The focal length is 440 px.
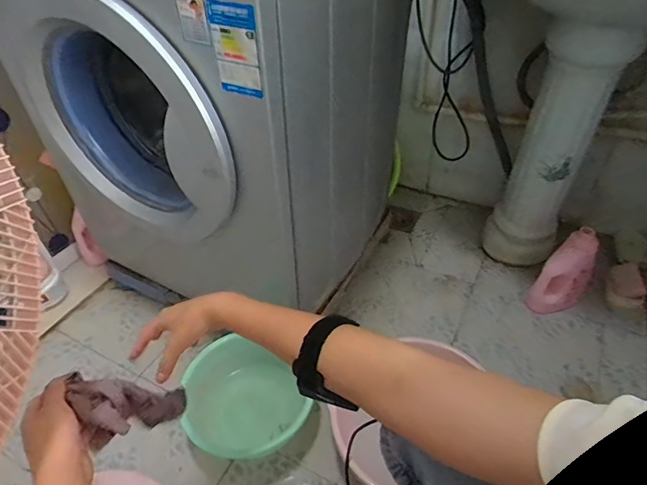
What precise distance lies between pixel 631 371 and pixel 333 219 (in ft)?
2.34

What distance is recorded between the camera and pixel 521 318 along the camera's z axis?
107.4 centimetres

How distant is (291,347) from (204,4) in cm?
39.1

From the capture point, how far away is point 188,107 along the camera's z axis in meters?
0.57

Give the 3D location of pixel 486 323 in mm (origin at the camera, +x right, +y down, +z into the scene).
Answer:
(396, 197, 1059)

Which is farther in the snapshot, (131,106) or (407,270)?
(407,270)

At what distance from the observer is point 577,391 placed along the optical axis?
0.92 meters

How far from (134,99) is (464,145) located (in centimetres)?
85.5

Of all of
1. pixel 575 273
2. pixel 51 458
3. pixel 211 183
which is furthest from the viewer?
pixel 575 273

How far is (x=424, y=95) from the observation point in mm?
1205

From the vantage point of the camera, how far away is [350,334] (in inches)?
15.36

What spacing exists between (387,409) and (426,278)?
2.871 ft

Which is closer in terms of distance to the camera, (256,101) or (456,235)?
(256,101)

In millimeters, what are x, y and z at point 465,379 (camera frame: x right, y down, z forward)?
(105, 101, 322)

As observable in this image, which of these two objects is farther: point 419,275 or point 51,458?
point 419,275

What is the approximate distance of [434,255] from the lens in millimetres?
1247

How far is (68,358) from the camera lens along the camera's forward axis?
103.8cm

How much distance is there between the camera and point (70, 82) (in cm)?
76.4

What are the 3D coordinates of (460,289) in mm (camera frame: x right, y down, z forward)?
(358, 123, 1139)

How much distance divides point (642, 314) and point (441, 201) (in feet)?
1.96

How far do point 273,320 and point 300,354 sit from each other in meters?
0.05

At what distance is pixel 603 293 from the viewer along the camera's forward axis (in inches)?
41.42

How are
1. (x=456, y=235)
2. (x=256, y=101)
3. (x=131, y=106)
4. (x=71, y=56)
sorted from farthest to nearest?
(x=456, y=235) → (x=131, y=106) → (x=71, y=56) → (x=256, y=101)
